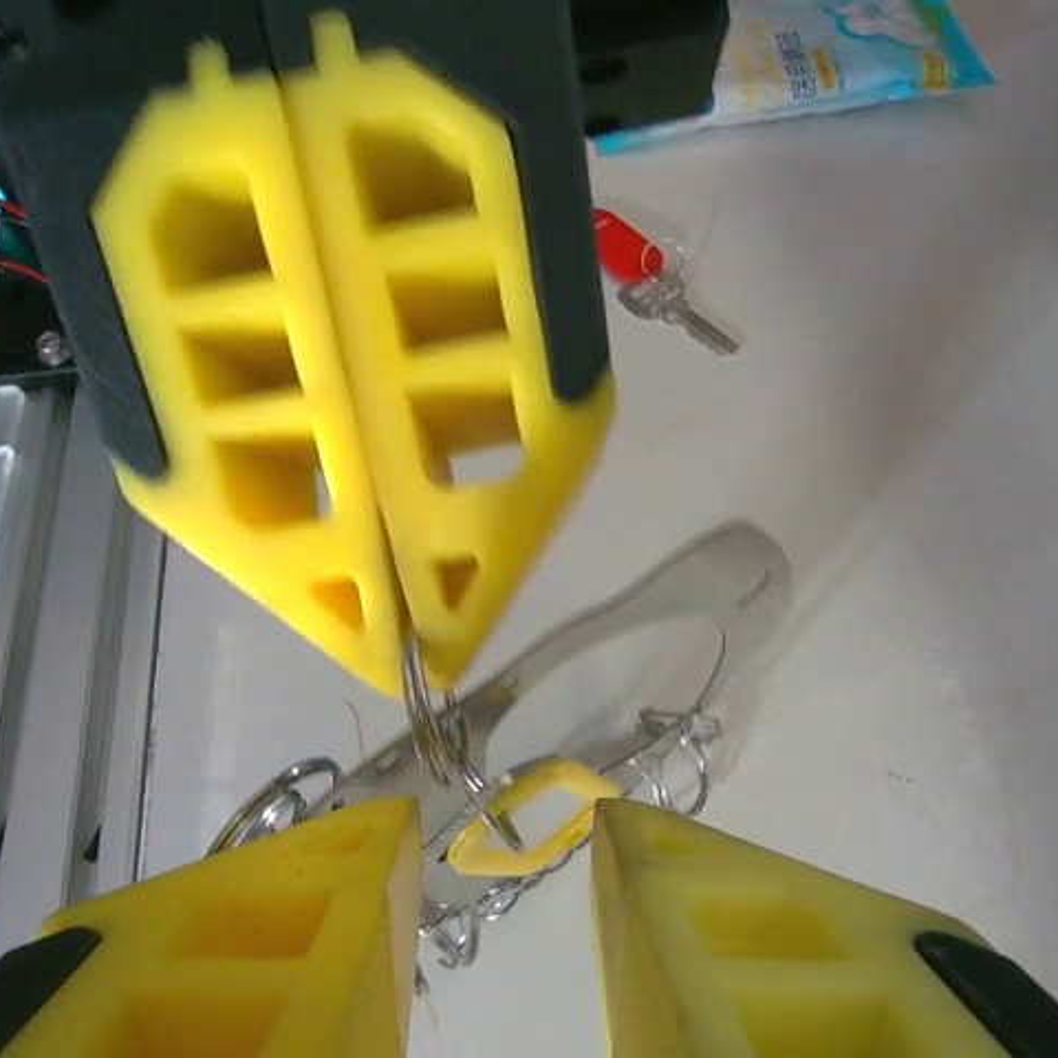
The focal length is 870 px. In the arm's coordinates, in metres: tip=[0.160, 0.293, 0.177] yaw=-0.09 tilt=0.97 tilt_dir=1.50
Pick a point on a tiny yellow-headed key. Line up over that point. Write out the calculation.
Tiny yellow-headed key: pixel (534, 821)
Where the gripper would land: (518, 937)
Offset right in the image ~ 0.005 m
Offset up in the image ~ 0.031 m
Image right, in the arm's axes = (cos(yaw), sin(yaw)) = (cos(-0.09), sin(-0.09)) = (0.996, -0.090)
Image up, in the arm's axes = (-sin(yaw), cos(yaw)) = (0.090, 0.996)
Move = offset right * image right + offset up * image up = 0.005 * (0.996, -0.090) + 0.031 * (0.090, 0.996) = (0.008, 0.030) m
New position = tip + move = (0.160, 0.293) + (0.008, 0.030) = (0.168, 0.323) m
Length of the move = sqrt(0.008**2 + 0.030**2) = 0.031 m
Lined up already (within 0.02 m)? 0.031 >= 0.02, so no
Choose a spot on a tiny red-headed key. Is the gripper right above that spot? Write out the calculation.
Tiny red-headed key: pixel (644, 270)
Where the gripper would land: (518, 937)
Offset right in the image ~ 0.053 m
Offset up in the image ~ 0.247 m
Image right, in the arm's axes = (cos(yaw), sin(yaw)) = (cos(-0.09), sin(-0.09)) = (0.996, -0.090)
Image up, in the arm's axes = (-sin(yaw), cos(yaw)) = (0.090, 0.996)
Move = offset right * image right + offset up * image up = 0.053 * (0.996, -0.090) + 0.247 * (0.090, 0.996) = (0.075, 0.241) m
New position = tip + move = (0.160, 0.293) + (0.075, 0.241) = (0.235, 0.534) m
Length of the move = sqrt(0.075**2 + 0.241**2) = 0.252 m
Lined up (within 0.02 m)? 0.252 >= 0.02, so no
